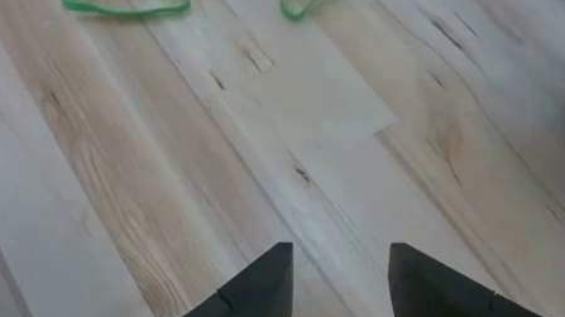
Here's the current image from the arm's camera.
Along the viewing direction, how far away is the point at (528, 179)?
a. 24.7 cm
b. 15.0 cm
a
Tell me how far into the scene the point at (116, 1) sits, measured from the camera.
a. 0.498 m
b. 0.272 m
b
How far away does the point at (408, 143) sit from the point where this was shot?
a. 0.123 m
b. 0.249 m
b
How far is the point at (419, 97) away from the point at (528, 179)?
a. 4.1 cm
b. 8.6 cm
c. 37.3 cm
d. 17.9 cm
b
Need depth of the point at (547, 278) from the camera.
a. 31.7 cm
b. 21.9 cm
b
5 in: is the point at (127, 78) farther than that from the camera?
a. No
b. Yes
b
